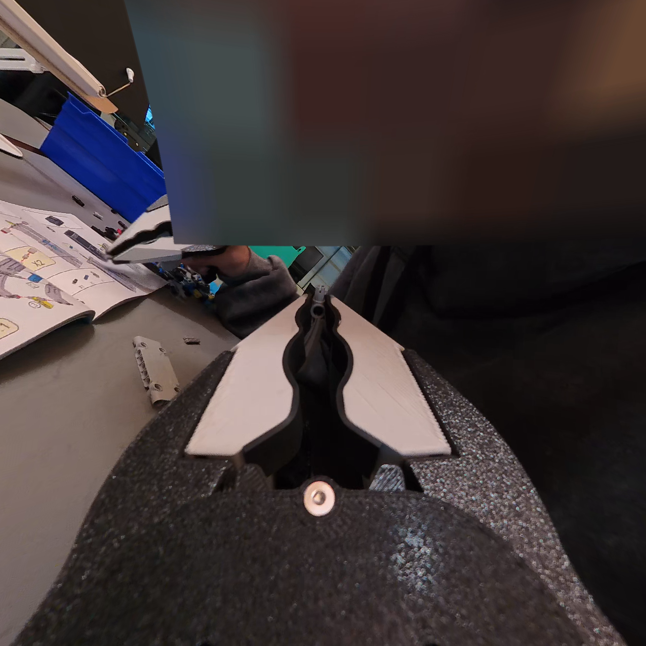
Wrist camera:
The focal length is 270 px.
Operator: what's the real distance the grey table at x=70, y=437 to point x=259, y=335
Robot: roughly 11.6cm
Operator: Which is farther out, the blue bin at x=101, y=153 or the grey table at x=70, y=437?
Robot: The blue bin is farther.
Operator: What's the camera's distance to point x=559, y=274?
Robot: Estimated at 17.0cm.
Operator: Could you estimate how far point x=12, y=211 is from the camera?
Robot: It's about 22.7cm away.
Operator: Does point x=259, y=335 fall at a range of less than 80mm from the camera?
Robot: no
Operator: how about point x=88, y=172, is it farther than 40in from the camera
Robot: no
